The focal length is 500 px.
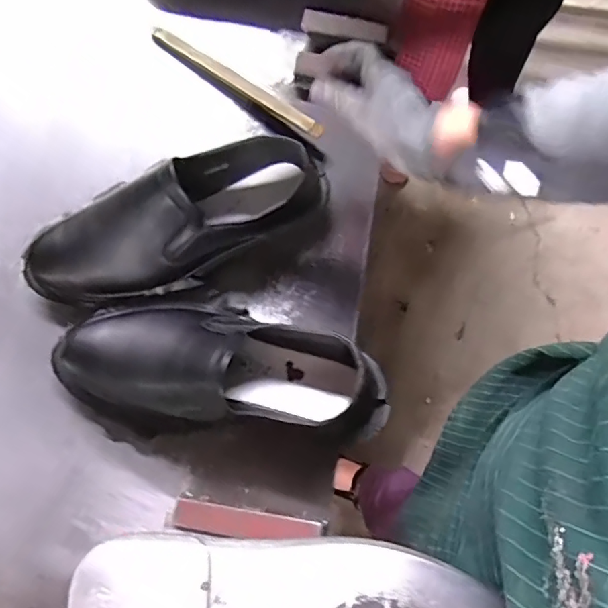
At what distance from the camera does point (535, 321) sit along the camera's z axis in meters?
1.372

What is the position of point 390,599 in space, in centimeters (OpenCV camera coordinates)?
(5.2, 17.8, 30.1)

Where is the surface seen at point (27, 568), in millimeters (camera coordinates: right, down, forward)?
(-261, 249, 471)

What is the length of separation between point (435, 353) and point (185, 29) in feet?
3.219

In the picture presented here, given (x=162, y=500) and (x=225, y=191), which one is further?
(x=225, y=191)

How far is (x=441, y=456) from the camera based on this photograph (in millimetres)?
670

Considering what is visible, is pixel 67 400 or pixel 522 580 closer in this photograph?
pixel 522 580

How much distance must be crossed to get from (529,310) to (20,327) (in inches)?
48.83

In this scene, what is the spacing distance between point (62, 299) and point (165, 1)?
39.7 centimetres

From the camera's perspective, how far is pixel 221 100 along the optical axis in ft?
1.921

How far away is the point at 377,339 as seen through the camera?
4.261 ft

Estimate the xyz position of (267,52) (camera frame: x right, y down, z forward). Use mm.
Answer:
(-45, -310, 616)

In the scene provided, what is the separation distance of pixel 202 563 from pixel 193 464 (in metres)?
0.176

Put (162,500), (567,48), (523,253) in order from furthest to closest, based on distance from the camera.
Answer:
(567,48)
(523,253)
(162,500)

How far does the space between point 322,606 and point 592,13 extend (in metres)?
1.924

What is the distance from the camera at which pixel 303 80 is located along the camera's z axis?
0.590 meters

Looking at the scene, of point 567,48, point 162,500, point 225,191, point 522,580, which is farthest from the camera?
point 567,48

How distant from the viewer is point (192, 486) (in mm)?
493

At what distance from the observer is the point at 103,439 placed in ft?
1.631

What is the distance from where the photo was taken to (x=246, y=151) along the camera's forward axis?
500 millimetres

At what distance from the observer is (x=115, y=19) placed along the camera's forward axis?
62.3 centimetres

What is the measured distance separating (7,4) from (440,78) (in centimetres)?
68.0
